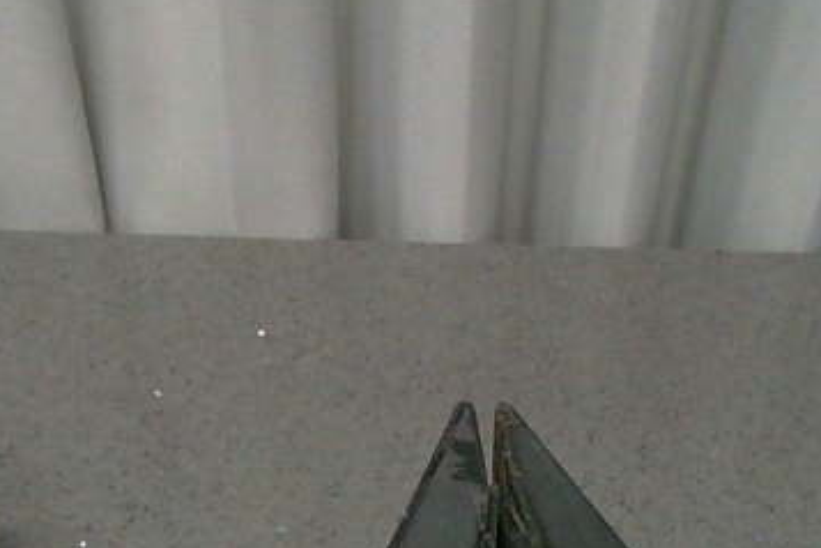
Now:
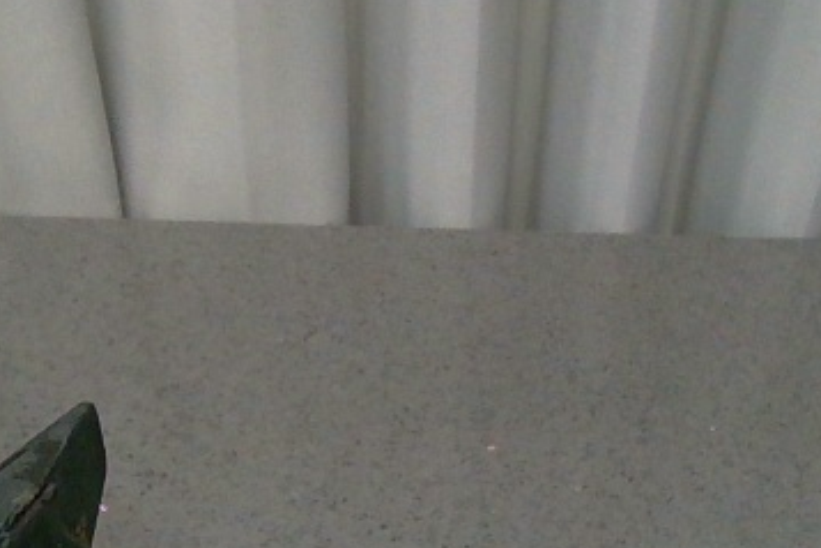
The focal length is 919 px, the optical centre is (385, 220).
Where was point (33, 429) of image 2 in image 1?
[10, 458]
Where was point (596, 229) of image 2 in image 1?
[593, 243]
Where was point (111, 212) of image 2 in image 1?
[94, 227]
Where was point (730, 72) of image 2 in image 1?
[729, 82]
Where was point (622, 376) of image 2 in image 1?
[620, 399]
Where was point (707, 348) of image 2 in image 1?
[707, 369]
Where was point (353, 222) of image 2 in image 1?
[342, 236]
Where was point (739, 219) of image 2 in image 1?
[738, 232]
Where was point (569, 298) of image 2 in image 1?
[564, 315]
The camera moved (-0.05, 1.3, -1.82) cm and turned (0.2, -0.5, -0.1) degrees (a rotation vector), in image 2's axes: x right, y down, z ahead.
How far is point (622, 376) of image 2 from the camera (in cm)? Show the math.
Match in image 1: (620, 399)
Lens distortion: small
With the camera's turn undone = (620, 399) rotated by (-0.2, 0.5, 0.1) degrees = (628, 403)
Disparity in y = 403 − 376 = 27 px
Pixels from centre = 403 − 220 = 183 px
Depth = (focal length × move down − pixels from centre × move ahead) ÷ disparity = (919 × 1.3 − 183 × (-1.82)) ÷ 27 = (1194.7 − (-333.06)) ÷ 27 = 1527.76 ÷ 27 = 56.6 cm
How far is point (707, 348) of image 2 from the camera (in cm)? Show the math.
Match in image 1: (707, 369)
Lens distortion: small
With the camera's turn undone = (707, 369) rotated by (-0.2, 0.5, 0.1) degrees = (716, 373)
Disparity in y = 373 − 348 = 25 px
Pixels from centre = 373 − 220 = 153 px
Depth = (focal length × move down − pixels from centre × move ahead) ÷ disparity = (919 × 1.3 − 153 × (-1.82)) ÷ 25 = (1194.7 − (-278.46)) ÷ 25 = 1473.16 ÷ 25 = 58.9 cm
